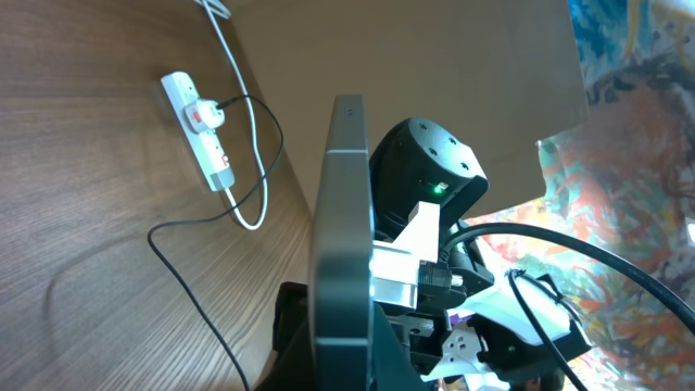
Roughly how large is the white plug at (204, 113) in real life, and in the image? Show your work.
Real size ≈ 4.7 cm
Endpoints: (197, 100), (212, 128)
Size in pixels = √((212 - 197)² + (128 - 100)²) = 32 px
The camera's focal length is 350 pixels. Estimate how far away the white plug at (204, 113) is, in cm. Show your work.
Distance from the camera = focal length · real size / size in pixels = 350 · 4.7 / 32 = 51.4 cm
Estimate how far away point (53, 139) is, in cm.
36.0
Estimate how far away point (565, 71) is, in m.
0.856
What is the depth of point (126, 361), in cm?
36.4
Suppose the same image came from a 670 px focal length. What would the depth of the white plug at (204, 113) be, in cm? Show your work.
Distance from the camera = focal length · real size / size in pixels = 670 · 4.7 / 32 = 98.4 cm
